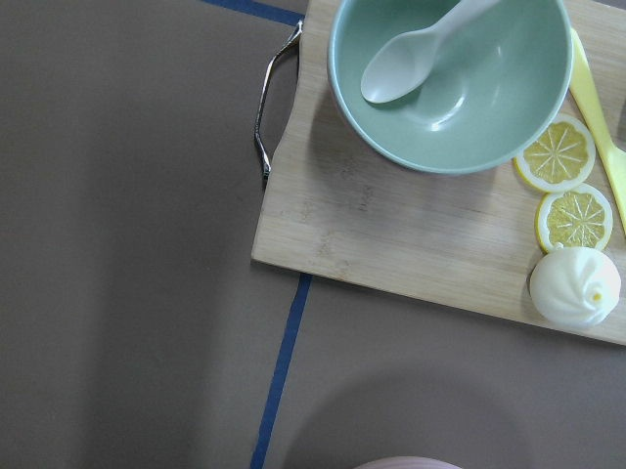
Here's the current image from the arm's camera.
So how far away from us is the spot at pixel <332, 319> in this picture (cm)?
Maybe 34.2 centimetres.
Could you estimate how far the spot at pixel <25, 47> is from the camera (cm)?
I'd estimate 32.5 centimetres.
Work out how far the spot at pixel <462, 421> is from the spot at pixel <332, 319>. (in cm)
Close to 12.9 centimetres.
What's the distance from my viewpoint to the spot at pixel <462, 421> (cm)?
The spot at pixel <462, 421> sits about 34.9 centimetres away.
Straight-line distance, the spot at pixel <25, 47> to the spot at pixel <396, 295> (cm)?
Roughly 32.6 centimetres.
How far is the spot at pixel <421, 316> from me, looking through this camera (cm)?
Roughly 34.3 centimetres from the viewpoint.
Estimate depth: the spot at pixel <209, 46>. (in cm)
Depth: 32.8 centimetres.
